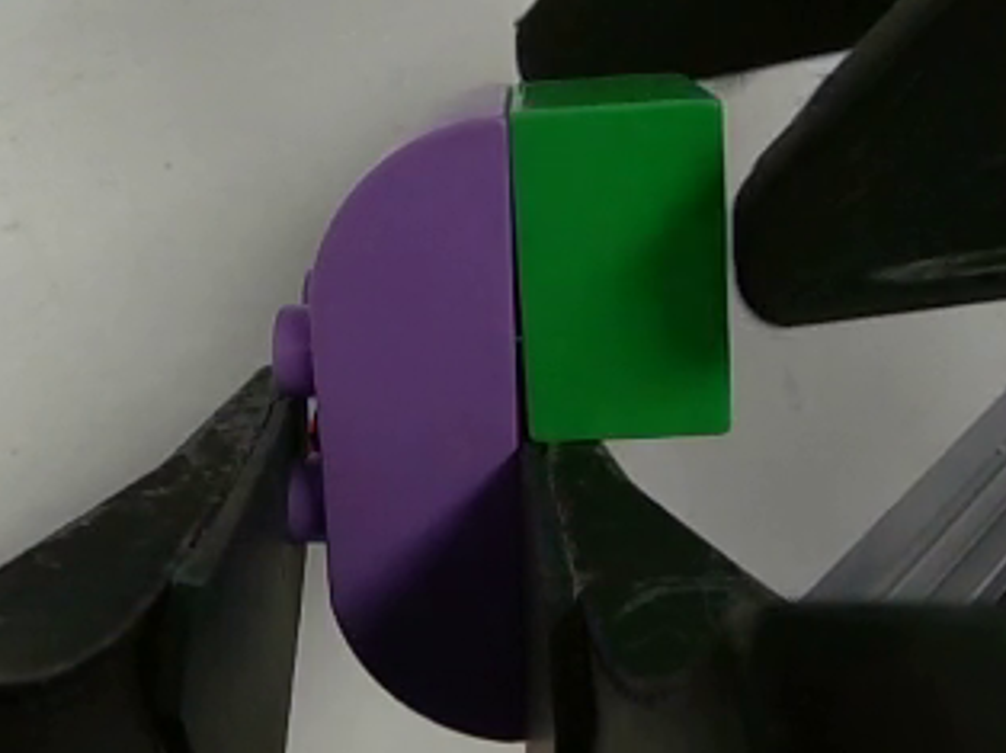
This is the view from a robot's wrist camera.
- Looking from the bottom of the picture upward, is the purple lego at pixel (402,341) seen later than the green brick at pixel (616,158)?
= no
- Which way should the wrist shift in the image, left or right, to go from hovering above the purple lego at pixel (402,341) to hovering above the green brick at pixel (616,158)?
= right
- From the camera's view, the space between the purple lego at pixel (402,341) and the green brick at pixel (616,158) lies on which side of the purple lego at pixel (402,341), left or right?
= right
